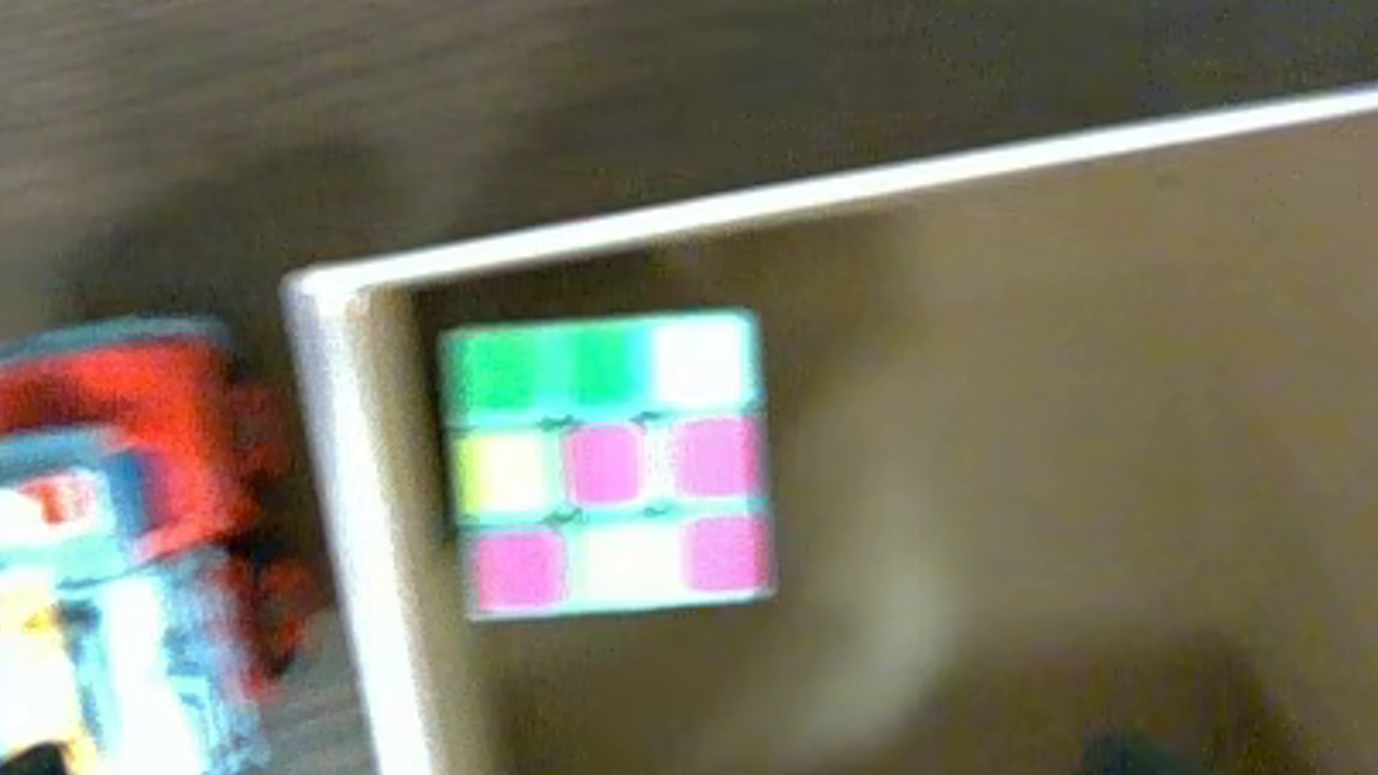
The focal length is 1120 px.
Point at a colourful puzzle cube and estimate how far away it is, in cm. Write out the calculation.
Position in the image: (601, 406)
Edge pixels: (455, 475), (763, 454)
Apparent size = sqrt((763 - 455)^2 + (475 - 454)^2) = 309 px
Physical size: about 5.9 cm
Distance = focal length * physical size / apparent size = 1120 * 5.9 / 309 = 21.4 cm
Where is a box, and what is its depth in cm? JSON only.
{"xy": [1174, 420], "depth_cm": 26.6}
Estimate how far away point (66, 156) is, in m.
0.267
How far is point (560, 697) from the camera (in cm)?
27.5
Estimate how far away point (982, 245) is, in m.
0.264
